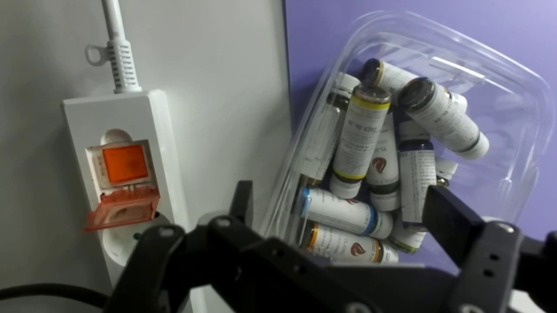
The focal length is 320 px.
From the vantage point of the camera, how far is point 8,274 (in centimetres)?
21.9

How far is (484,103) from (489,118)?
0.013 meters

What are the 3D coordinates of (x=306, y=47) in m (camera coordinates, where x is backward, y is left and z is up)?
(-0.220, -0.018, 0.076)

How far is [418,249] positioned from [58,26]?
0.303 meters

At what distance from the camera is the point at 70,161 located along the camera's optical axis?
0.691 ft

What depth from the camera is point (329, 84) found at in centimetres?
21.4

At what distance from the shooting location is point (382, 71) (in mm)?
211

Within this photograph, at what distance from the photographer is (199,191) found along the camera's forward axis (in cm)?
23.1

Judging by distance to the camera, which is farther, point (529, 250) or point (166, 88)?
point (166, 88)

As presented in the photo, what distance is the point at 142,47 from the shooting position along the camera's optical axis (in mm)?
204

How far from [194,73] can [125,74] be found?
0.044 m

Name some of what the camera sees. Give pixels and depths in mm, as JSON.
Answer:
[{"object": "bowl", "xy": [506, 104], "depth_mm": 257}]

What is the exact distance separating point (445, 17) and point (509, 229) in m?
0.180

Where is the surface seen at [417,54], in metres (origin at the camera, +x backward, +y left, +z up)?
(-0.230, -0.099, 0.075)

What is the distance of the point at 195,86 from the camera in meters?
0.215

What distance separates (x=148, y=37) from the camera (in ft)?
0.667

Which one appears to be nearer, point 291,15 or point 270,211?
point 291,15

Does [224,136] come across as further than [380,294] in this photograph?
Yes
